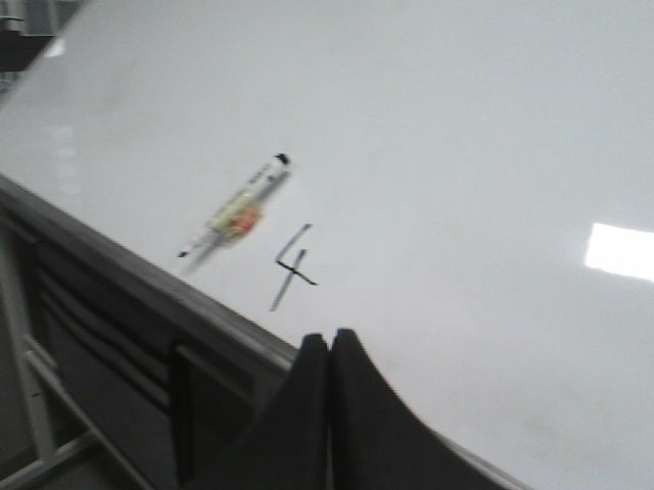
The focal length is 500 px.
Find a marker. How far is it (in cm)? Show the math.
Pixel: (239, 214)
Edge pixels: (228, 202), (253, 227)
Span in pixels = √((253 - 228)² + (227 - 202)²) = 35 px
Actual span ≈ 3.2 cm
Depth = focal length × actual span / span in pixels = 500 × 3.2 / 35 = 45.7 cm
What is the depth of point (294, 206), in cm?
44.9
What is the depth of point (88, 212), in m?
0.588
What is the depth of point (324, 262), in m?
0.406
